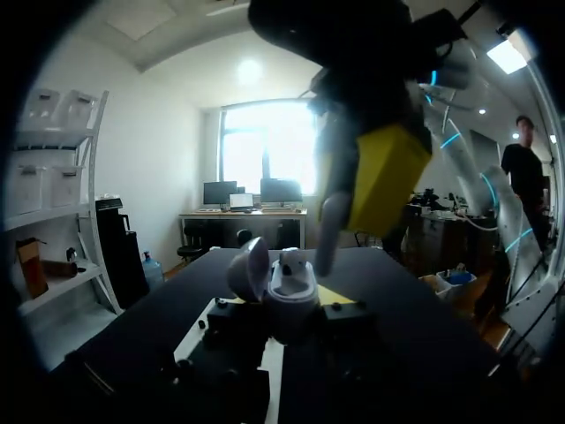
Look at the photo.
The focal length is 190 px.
**hey which is further back, point (351, 170) or point (280, 147)**
point (280, 147)

**Is it the case that point (391, 345) is closer to the camera than point (328, 236)? Return a boolean.**
false

**what is distance between point (256, 180) and point (351, 170)
Give it in centimetres. Number only.**
302.8

**Estimate depth: point (256, 180). Give it in centimetres. Number only.**
300.7

